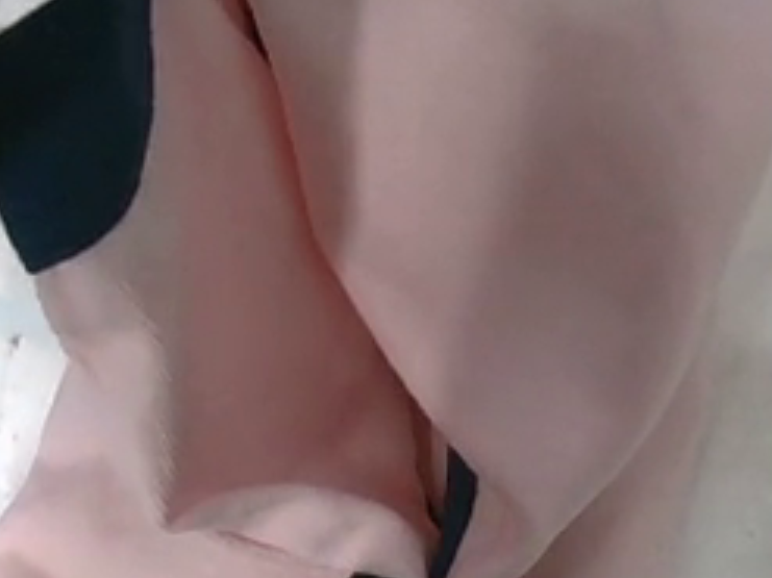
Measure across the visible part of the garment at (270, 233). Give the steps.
Real size ≈ 7.2 cm
Edges: (8, 227), (733, 244)
Apparent size = √((733 − 8)² + (244 − 227)²) = 725 px
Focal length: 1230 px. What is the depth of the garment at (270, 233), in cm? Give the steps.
Distance = focal length × real size / apparent size = 1230 × 7.2 / 725 = 12.2 cm
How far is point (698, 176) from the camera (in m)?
0.125
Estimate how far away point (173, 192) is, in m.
0.126
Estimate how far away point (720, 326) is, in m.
0.159
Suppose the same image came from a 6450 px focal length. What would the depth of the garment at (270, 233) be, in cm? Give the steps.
Distance = focal length × real size / apparent size = 6450 × 7.2 / 725 = 64.1 cm
